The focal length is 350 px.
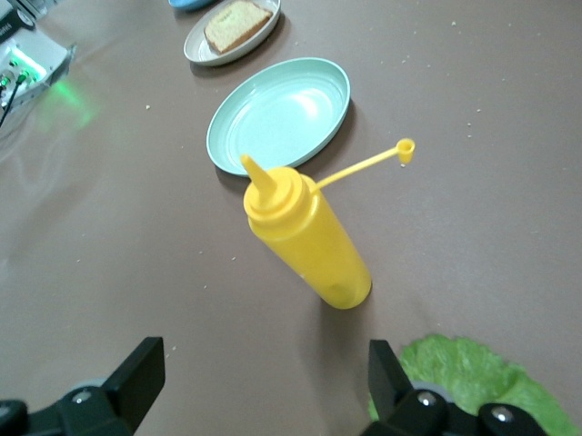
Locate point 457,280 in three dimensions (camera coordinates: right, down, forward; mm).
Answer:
(132, 49, 281)

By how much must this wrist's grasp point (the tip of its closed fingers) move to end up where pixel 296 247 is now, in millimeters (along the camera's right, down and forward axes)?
(13, -43, 41)

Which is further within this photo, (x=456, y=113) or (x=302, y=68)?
(x=302, y=68)

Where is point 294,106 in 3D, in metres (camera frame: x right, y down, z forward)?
(0.001, -0.150, 0.466)

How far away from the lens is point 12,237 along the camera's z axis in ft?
1.938

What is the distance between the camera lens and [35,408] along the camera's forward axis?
382mm

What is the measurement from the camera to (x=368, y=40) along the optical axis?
1.598 ft

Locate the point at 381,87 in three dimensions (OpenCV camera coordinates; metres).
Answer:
(0.108, -0.161, 0.429)

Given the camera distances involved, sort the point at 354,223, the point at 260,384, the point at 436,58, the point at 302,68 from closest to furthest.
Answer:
the point at 260,384 → the point at 354,223 → the point at 436,58 → the point at 302,68

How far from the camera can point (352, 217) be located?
34.9cm

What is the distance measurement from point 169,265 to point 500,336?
339 mm

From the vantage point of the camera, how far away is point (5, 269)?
1.803ft

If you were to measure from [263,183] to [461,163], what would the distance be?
0.232m

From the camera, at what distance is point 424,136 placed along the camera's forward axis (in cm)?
36.5

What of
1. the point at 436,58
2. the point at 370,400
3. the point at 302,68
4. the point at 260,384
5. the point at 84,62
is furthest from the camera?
the point at 84,62

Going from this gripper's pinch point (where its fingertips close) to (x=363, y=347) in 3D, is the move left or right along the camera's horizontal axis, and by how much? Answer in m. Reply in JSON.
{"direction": "right", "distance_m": 0.067}

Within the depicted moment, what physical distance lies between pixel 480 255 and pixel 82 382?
1.369ft

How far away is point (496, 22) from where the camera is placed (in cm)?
40.9

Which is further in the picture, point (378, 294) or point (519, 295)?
point (378, 294)

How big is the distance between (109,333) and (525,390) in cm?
39.7

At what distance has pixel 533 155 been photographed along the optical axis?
0.309m

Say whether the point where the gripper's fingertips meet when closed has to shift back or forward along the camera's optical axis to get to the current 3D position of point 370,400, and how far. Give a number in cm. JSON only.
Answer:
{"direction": "forward", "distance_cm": 8.9}

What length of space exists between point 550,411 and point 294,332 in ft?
0.608

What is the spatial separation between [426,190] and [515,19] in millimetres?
250

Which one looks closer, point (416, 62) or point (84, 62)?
point (416, 62)

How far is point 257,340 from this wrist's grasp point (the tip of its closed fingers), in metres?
0.167

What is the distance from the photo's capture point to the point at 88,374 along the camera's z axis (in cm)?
37.8
